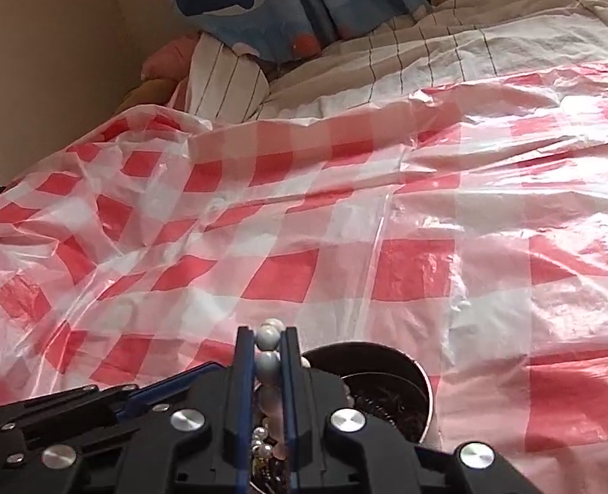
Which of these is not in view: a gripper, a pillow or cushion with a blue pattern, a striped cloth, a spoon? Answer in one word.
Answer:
Spoon
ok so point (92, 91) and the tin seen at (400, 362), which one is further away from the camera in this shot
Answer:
Point (92, 91).
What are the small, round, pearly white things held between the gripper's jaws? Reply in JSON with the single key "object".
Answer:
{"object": "beads"}
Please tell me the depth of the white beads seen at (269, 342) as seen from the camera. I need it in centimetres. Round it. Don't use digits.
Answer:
Thirteen centimetres.
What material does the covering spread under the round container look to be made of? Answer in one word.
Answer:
Plastic
